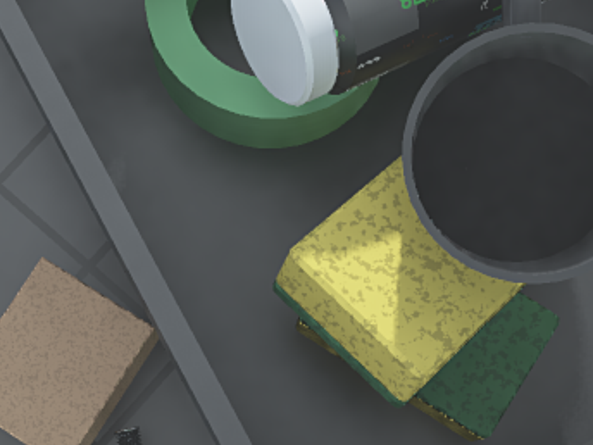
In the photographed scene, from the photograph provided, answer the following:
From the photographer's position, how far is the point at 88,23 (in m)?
0.620

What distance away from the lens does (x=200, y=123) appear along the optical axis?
60.5 centimetres

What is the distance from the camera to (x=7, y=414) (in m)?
0.544

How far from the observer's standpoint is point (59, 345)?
552mm

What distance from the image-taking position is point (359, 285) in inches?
20.14

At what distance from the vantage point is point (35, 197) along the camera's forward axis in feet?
1.981

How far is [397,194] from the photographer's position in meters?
0.538

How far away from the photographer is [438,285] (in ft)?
1.708

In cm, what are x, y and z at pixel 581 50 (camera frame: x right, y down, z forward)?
(9.8, -5.9, 46.1)

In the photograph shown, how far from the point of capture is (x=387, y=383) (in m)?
0.517
